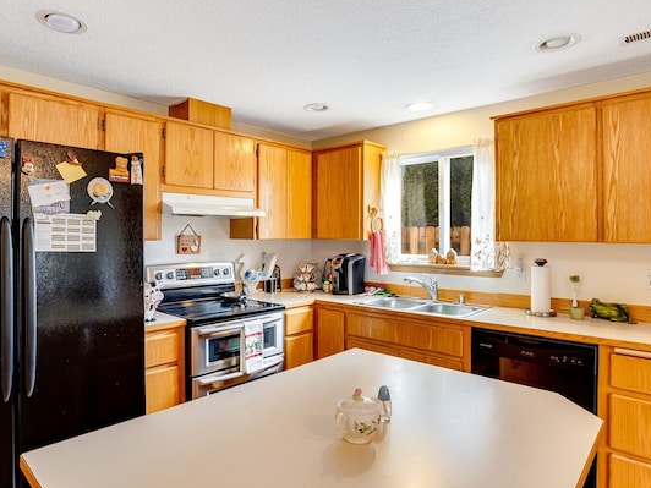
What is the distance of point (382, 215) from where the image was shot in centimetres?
362

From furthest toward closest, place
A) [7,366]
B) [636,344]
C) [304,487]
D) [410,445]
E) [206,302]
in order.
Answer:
[206,302] > [636,344] > [7,366] > [410,445] > [304,487]

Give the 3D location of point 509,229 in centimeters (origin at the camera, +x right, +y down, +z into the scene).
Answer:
(119, -10, 277)

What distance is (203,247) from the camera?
10.7 feet

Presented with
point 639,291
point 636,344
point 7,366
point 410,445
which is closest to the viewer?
point 410,445

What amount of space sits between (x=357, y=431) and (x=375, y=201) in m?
2.70

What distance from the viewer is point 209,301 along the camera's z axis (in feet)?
10.4

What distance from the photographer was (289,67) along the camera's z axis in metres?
2.35

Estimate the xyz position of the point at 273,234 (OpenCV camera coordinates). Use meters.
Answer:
(-0.43, -0.08, 3.41)

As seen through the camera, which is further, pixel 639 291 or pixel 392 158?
pixel 392 158

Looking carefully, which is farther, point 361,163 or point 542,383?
point 361,163

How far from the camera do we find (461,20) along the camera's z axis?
1.87m

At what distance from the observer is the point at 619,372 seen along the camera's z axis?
2.13 metres

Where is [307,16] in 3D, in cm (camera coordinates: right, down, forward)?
(-8, -99, 181)

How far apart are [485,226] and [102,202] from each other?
252 centimetres

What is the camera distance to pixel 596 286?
2731 millimetres

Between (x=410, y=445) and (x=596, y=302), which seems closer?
(x=410, y=445)

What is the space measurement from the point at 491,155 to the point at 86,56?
2.67m

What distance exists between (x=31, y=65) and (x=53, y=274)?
4.20ft

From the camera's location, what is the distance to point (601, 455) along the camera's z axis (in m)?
2.19

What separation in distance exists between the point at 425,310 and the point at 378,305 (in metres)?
0.37

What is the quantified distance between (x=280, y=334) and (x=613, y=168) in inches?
90.2

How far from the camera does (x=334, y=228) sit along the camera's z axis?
3.64 m
